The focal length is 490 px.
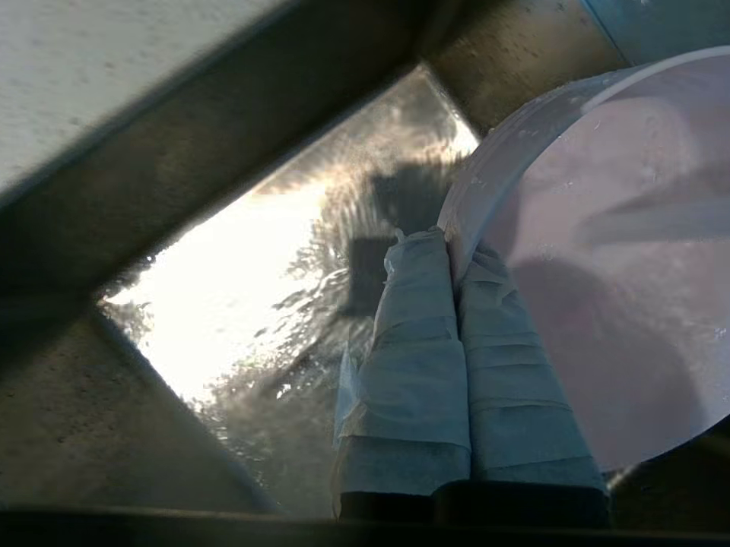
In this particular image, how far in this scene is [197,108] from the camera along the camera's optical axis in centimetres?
28.2

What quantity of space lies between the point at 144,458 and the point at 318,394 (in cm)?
15.7

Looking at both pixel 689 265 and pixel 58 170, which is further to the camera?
pixel 58 170

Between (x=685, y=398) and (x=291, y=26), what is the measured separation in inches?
10.30

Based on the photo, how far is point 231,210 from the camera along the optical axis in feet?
1.50

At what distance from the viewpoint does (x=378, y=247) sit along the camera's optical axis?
18.75 inches

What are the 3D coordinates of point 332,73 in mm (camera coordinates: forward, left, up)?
(372, 24, 151)

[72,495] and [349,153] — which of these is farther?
[349,153]

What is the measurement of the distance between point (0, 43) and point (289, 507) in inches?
16.14

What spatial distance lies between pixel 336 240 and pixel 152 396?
0.21 metres

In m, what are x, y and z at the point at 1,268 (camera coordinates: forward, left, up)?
(0.293, 0.207, 0.003)

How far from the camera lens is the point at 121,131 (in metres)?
0.25

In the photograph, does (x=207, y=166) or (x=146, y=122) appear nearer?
(x=146, y=122)

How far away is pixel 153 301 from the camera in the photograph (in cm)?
44.9

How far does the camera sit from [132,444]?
1.194 feet

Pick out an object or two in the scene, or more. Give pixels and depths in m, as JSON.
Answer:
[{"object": "pale pink bowl", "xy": [671, 250], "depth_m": 0.181}]

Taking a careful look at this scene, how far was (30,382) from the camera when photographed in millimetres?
321

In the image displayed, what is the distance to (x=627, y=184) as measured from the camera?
6.79 inches
